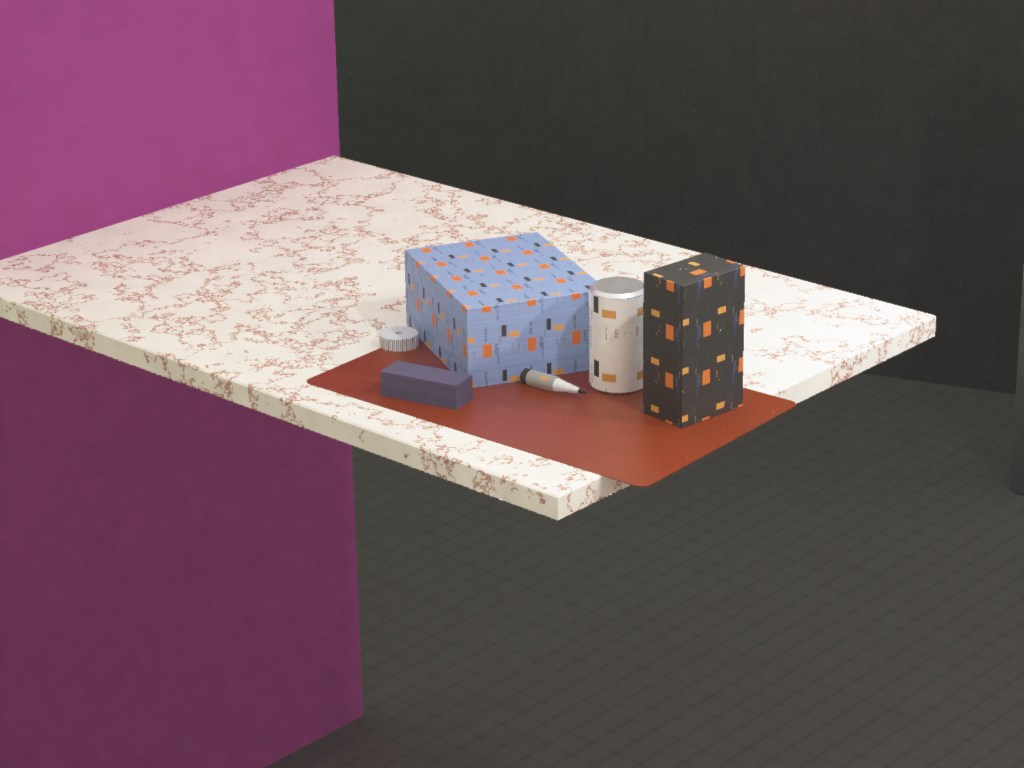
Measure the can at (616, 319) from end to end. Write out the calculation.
Real size ≈ 13.2 cm
Endpoints: (616, 277), (616, 394)
Size in the image = 394 − 277 = 117 px
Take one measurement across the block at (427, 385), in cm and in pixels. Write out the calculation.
Real size ≈ 10.8 cm
Endpoints: (380, 376), (472, 394)
Size in the image = √((472 − 380)² + (394 − 376)²) = 94 px
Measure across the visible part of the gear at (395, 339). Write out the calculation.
Real size ≈ 4.6 cm
Endpoints: (379, 339), (418, 339)
Size in the image = 418 − 379 = 39 px
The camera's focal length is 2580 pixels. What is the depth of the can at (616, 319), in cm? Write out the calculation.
Distance from the camera = focal length × real size ÷ size in the image = 2580 × 13.2 ÷ 117 = 291.1 cm
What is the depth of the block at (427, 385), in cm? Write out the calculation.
Distance from the camera = focal length × real size ÷ size in the image = 2580 × 10.8 ÷ 94 = 296.4 cm
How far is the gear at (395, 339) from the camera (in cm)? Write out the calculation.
Distance from the camera = focal length × real size ÷ size in the image = 2580 × 4.6 ÷ 39 = 304.3 cm
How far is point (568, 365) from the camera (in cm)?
297.4
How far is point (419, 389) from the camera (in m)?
2.90
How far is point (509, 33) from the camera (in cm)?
555.4
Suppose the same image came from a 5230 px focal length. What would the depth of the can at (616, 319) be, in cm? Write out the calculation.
Distance from the camera = focal length × real size ÷ size in the image = 5230 × 13.2 ÷ 117 = 590.1 cm
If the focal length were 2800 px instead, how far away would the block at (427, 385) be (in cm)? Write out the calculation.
Distance from the camera = focal length × real size ÷ size in the image = 2800 × 10.8 ÷ 94 = 321.7 cm
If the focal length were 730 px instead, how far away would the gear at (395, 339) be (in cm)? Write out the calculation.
Distance from the camera = focal length × real size ÷ size in the image = 730 × 4.6 ÷ 39 = 86.1 cm
